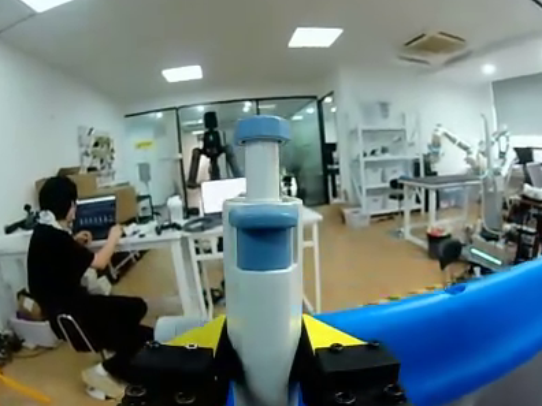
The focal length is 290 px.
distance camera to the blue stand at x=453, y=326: 0.12 meters
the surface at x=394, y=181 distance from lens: 3.30 meters
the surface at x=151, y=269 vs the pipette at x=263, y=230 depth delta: 2.96 meters
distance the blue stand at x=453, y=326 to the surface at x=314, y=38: 3.82 meters
